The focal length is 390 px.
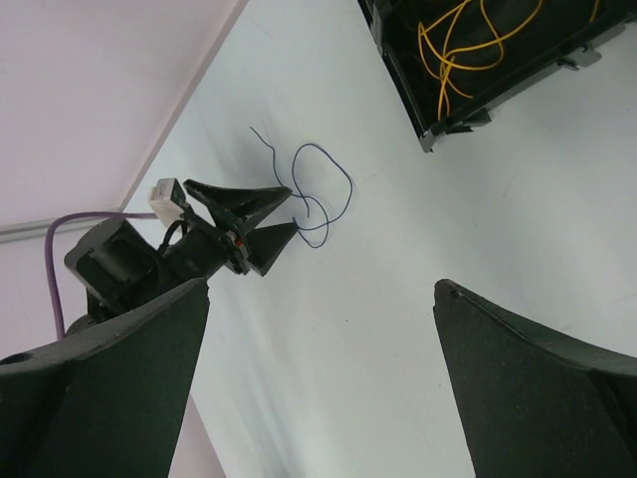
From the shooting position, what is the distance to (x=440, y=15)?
367 millimetres

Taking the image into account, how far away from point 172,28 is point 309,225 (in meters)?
0.35

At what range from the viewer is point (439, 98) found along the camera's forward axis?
0.38 metres

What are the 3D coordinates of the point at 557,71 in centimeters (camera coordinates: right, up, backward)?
(19.7, 14.3, -32.3)

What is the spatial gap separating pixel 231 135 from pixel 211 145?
0.197 ft

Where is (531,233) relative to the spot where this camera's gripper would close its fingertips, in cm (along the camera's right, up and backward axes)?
(19.7, 2.5, -21.3)

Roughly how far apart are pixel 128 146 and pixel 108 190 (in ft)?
0.58

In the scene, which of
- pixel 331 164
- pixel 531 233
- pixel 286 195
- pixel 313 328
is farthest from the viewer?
pixel 313 328

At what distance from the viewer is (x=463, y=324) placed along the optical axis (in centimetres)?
11.9

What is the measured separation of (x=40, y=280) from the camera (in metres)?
0.87

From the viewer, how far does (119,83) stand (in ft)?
2.01

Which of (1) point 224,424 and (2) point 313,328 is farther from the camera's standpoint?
(1) point 224,424

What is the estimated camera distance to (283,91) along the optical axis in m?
0.53

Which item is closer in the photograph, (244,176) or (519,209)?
(519,209)

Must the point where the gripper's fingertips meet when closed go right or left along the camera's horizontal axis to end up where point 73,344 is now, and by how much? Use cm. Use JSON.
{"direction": "left", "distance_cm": 5.5}

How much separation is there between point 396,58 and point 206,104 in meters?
0.39

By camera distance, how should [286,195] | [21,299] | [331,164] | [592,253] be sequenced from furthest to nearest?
[21,299], [331,164], [286,195], [592,253]

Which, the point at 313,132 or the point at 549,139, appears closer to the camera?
the point at 549,139

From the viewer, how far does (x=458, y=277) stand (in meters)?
0.42

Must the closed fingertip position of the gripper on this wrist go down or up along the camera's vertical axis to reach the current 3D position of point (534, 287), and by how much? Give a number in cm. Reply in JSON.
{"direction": "down", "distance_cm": 2.7}

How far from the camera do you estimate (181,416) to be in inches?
4.82

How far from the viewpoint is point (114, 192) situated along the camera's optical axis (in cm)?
92.1

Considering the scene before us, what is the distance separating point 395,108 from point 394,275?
19.4cm

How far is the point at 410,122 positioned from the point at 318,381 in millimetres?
408

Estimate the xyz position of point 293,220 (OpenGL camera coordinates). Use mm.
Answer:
(-44, 31, -571)

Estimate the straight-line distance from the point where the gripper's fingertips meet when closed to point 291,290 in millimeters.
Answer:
464

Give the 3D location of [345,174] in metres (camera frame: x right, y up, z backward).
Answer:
(0.029, 0.084, -0.490)
